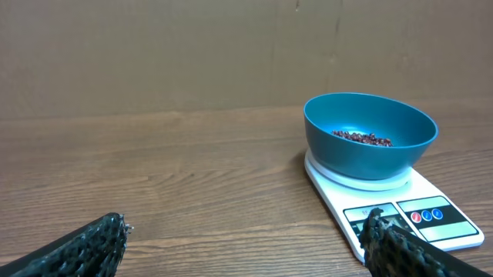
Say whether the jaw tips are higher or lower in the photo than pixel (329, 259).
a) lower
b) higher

b)

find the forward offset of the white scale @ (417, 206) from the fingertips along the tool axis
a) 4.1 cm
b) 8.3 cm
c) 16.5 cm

c)

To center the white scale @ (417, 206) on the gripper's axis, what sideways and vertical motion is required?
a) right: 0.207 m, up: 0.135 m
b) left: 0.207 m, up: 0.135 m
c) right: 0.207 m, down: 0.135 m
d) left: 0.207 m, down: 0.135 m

c)

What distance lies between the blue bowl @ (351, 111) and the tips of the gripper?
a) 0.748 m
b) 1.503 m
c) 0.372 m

c)

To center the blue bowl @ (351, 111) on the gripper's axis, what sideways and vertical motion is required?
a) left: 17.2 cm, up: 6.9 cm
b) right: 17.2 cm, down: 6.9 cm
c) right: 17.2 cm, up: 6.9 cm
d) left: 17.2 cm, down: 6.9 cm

b)

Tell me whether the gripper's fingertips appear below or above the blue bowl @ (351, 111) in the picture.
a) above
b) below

b)

